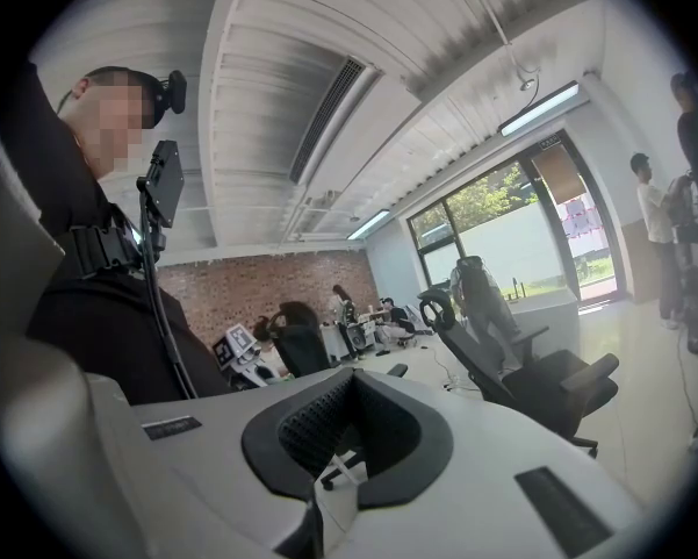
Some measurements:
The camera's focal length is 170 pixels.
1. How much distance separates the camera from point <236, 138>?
1765 millimetres
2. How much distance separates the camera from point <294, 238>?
4802 millimetres
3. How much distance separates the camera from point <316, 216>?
4397 millimetres
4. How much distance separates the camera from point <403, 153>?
2953 millimetres
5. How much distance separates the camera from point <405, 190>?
4291 millimetres
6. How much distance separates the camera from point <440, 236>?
4562 millimetres
